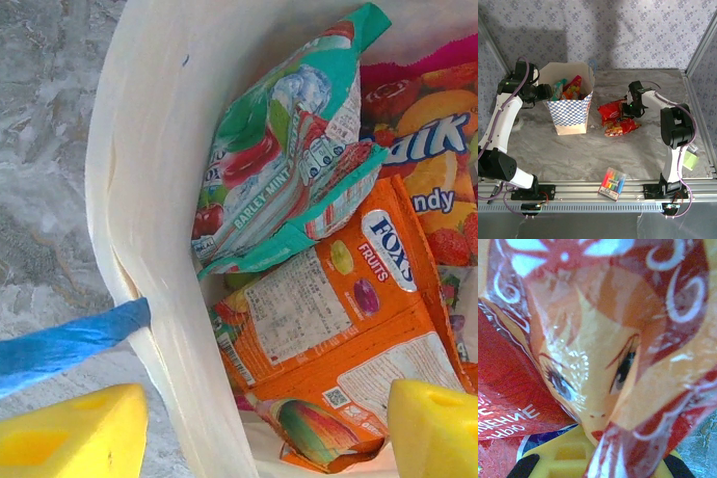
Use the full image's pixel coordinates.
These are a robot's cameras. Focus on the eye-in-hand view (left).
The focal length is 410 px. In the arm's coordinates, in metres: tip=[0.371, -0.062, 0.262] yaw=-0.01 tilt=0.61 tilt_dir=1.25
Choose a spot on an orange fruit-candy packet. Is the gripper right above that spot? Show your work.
Orange fruit-candy packet: at (338, 313)
Where the gripper would land: (208, 339)
Gap right in the picture ~ 0.060 m
Gap up in the picture ~ 0.018 m
Picture right, in the arm's axes = (cos(yaw), sin(yaw)) = (cos(-0.01), sin(-0.01)) = (1.000, -0.010)
Picture up, in the arm's axes = (-sin(yaw), cos(yaw)) = (0.010, 1.000)
Move = gap right * picture right + gap up * picture up = 0.060 * (1.000, -0.010) + 0.018 * (0.010, 1.000) = (0.060, 0.017) m
Target = tip + move = (0.371, -0.062) + (0.060, 0.017) = (0.431, -0.045) m
Length of the move = sqrt(0.060**2 + 0.017**2) = 0.062 m
Lined up (within 0.02 m)? 0.062 >= 0.02, so no
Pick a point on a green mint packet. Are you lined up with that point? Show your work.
Green mint packet: at (281, 146)
Where the gripper would land: (208, 339)
Gap right in the picture ~ 0.028 m
Gap up in the picture ~ 0.101 m
Picture right, in the arm's axes = (cos(yaw), sin(yaw)) = (cos(-0.01), sin(-0.01)) = (1.000, -0.010)
Picture up, in the arm's axes = (-sin(yaw), cos(yaw)) = (0.010, 1.000)
Move = gap right * picture right + gap up * picture up = 0.028 * (1.000, -0.010) + 0.101 * (0.010, 1.000) = (0.029, 0.101) m
Target = tip + move = (0.371, -0.062) + (0.029, 0.101) = (0.400, 0.039) m
Length of the move = sqrt(0.029**2 + 0.101**2) = 0.105 m
Lined up (within 0.02 m)? 0.105 >= 0.02, so no
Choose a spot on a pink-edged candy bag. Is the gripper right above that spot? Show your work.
Pink-edged candy bag: at (442, 136)
Where the gripper would land: (208, 339)
Gap right in the picture ~ 0.108 m
Gap up in the picture ~ 0.106 m
Picture right, in the arm's axes = (cos(yaw), sin(yaw)) = (cos(-0.01), sin(-0.01)) = (1.000, -0.010)
Picture up, in the arm's axes = (-sin(yaw), cos(yaw)) = (0.010, 1.000)
Move = gap right * picture right + gap up * picture up = 0.108 * (1.000, -0.010) + 0.106 * (0.010, 1.000) = (0.109, 0.105) m
Target = tip + move = (0.371, -0.062) + (0.109, 0.105) = (0.480, 0.043) m
Length of the move = sqrt(0.109**2 + 0.105**2) = 0.151 m
Lined up (within 0.02 m)? 0.151 >= 0.02, so no
